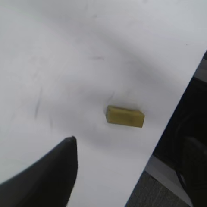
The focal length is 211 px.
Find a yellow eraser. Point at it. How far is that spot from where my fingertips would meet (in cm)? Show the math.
Where the fingertips would meet: pixel (129, 151), depth ≈ 12.0 cm
Yellow eraser: pixel (125, 116), depth ≈ 18.8 cm
Ahead = object depth − fingertip depth = 18.8 − 12.0 = 6.8 cm
Right of the fingertips ≈ -0.2 cm
Down from the fingertips ≈ -1.3 cm
Straight-line distance = √(ahead² + right² + down²) = √(6.8² + (-0.2)² + (-1.3)²) = 6.9 cm
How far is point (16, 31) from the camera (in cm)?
17.6
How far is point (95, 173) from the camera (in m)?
0.208
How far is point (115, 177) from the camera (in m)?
0.212
